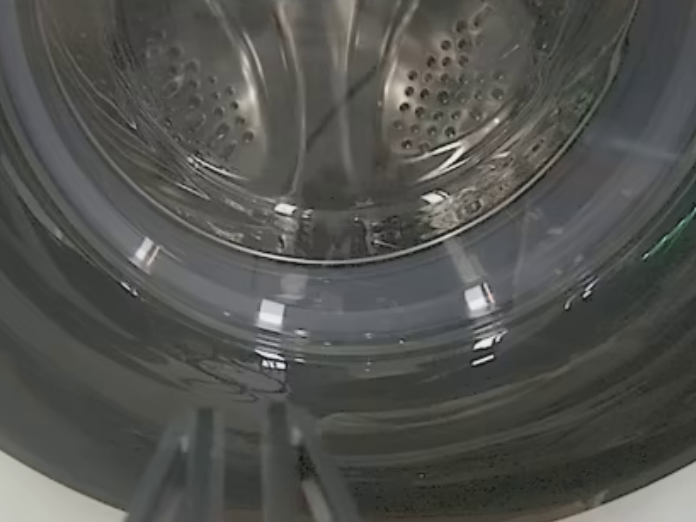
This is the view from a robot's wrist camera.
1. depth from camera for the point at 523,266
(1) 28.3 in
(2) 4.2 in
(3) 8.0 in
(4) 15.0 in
(4) 15.0 in
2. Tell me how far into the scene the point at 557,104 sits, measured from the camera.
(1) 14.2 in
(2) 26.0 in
(1) 14.2 in
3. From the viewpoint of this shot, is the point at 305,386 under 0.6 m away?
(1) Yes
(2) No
(1) Yes
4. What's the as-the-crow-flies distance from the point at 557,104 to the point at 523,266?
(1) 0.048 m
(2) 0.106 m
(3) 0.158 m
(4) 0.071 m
(4) 0.071 m
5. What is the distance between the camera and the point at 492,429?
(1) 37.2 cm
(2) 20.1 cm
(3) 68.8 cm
(1) 37.2 cm
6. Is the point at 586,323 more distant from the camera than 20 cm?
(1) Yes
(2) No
(1) Yes
